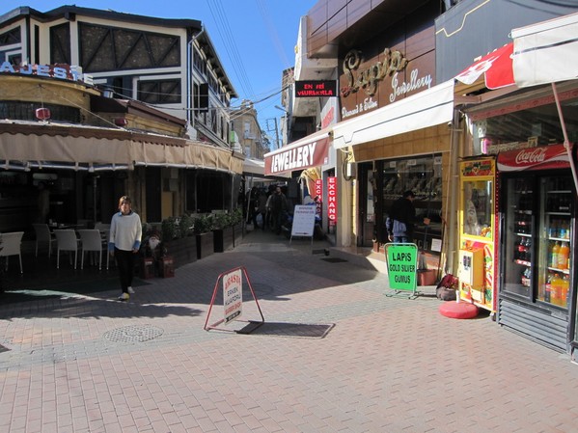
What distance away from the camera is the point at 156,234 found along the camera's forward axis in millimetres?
9456

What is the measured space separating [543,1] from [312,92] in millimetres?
7865

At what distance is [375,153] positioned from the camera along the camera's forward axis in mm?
10685

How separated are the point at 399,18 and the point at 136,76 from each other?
14.0 meters

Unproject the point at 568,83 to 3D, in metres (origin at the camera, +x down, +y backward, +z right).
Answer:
(-1.35, -4.46, 2.85)

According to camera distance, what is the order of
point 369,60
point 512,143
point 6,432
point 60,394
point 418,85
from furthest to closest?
point 369,60 → point 418,85 → point 512,143 → point 60,394 → point 6,432

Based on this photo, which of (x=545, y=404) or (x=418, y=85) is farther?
(x=418, y=85)

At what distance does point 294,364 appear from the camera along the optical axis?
184 inches

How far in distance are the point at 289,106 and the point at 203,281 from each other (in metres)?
22.4

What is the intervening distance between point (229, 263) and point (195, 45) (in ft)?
46.7

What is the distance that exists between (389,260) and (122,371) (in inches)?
182

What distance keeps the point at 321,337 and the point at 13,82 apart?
10.3 m

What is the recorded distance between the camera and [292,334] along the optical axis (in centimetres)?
563

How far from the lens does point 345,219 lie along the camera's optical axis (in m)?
12.4

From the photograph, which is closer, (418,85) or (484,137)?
(484,137)

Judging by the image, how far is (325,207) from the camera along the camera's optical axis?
1642cm

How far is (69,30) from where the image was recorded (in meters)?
20.0

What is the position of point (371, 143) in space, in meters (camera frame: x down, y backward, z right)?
(-1.82, -10.89, 2.04)

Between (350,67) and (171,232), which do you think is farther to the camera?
(350,67)

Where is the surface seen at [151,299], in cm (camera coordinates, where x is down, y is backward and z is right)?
(140, -739, -233)

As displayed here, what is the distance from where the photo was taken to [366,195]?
11724mm

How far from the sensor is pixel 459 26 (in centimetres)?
729

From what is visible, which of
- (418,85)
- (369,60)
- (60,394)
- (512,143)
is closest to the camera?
(60,394)
